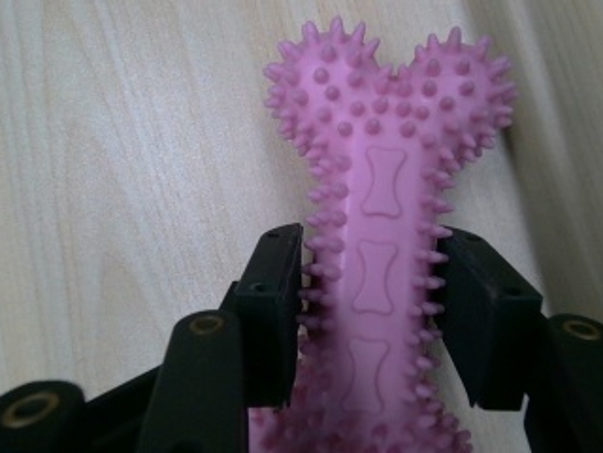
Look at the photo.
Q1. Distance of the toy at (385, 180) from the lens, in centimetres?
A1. approx. 7.6 centimetres

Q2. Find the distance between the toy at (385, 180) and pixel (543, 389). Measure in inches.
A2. approx. 1.7 inches

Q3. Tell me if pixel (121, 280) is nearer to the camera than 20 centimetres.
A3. yes

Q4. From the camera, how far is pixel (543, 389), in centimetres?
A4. approx. 6.2 centimetres

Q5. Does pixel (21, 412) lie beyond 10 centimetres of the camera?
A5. no

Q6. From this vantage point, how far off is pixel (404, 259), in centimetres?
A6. approx. 7.5 centimetres

